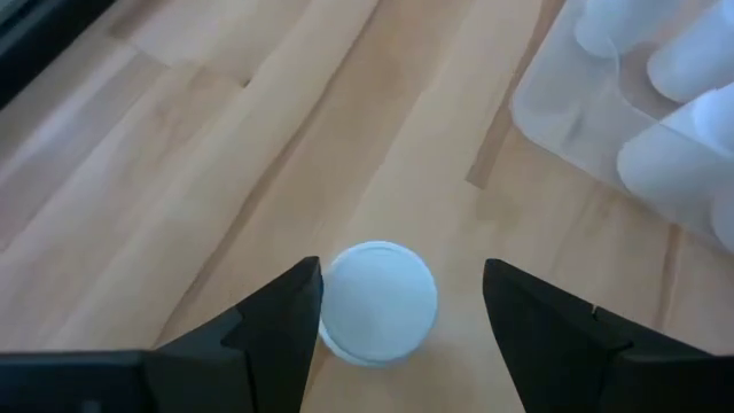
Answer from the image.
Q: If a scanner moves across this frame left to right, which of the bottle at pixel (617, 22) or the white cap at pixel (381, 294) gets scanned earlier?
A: the white cap
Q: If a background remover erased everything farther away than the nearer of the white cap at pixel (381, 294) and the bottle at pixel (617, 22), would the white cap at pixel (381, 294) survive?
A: yes
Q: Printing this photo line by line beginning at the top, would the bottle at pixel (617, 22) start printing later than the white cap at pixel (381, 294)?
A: no
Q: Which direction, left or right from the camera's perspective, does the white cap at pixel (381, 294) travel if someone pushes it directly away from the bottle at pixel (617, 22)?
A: left
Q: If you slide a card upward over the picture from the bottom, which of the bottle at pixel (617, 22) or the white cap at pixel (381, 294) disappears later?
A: the bottle
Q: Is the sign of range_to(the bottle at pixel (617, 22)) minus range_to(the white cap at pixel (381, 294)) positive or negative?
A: positive
